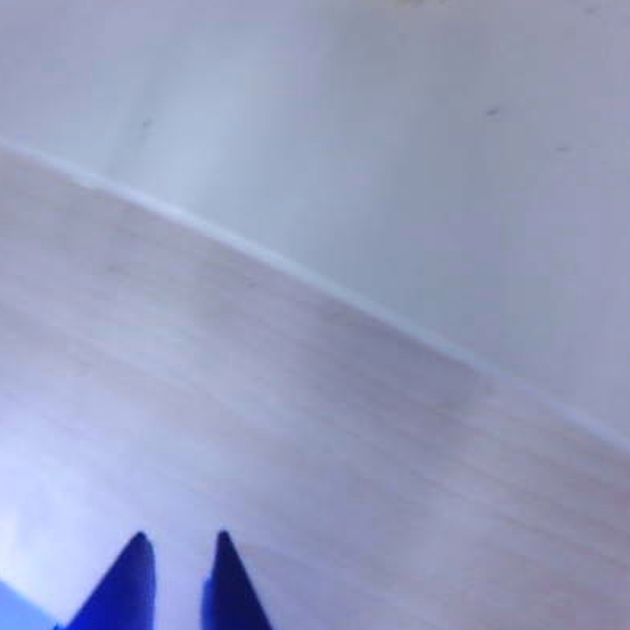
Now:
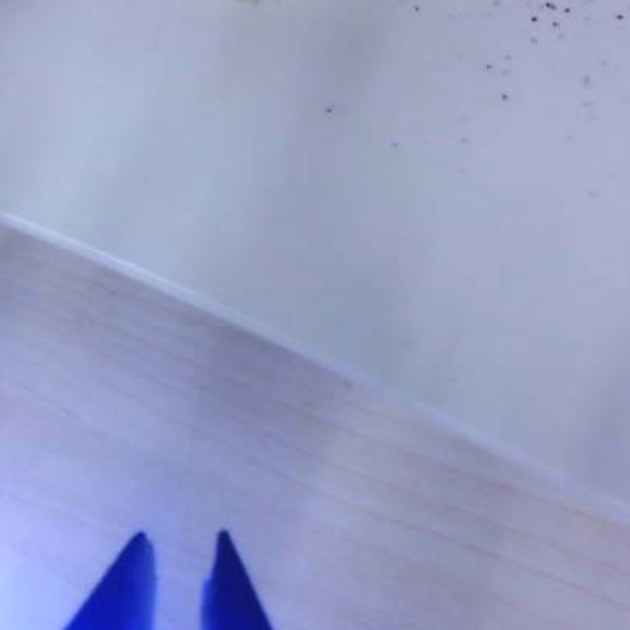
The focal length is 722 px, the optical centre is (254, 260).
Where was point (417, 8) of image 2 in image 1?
[591, 10]
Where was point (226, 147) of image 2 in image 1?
[385, 145]
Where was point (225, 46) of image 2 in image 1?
[386, 46]
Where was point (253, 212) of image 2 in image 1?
[410, 210]
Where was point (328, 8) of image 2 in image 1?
[495, 9]
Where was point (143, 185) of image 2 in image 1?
[300, 179]
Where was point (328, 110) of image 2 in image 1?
[492, 111]
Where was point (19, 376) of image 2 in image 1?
[161, 357]
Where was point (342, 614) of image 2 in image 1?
[474, 617]
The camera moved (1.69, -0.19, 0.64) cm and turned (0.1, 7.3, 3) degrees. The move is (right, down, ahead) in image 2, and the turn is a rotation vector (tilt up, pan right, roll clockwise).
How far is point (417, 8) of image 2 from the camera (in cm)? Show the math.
Same point in image 1: (591, 10)
Lens distortion: small
Without the rotation = (591, 10) rotated by (-0.1, -7.3, -3) degrees = (472, 9)
Disparity in x = 472 − 417 = 55 px
Pixels from centre = 472 − 254 = 218 px
Depth = (focal length × move right − pixels from centre × move ahead) ÷ disparity = (722 × 1.69 − 218 × 0.64) ÷ 55 = (1220.18 − 139.52) ÷ 55 = 1080.66 ÷ 55 = 19.6 cm
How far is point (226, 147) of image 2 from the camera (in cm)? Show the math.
Same point in image 1: (385, 145)
Lens distortion: small
Without the rotation = (385, 145) rotated by (-0.1, -7.3, -3) degrees = (286, 144)
Disparity in x = 286 − 226 = 60 px
Pixels from centre = 286 − 254 = 32 px
Depth = (focal length × move right − pixels from centre × move ahead) ÷ disparity = (722 × 1.69 − 32 × 0.64) ÷ 60 = (1220.18 − 20.48) ÷ 60 = 1199.7 ÷ 60 = 20.0 cm
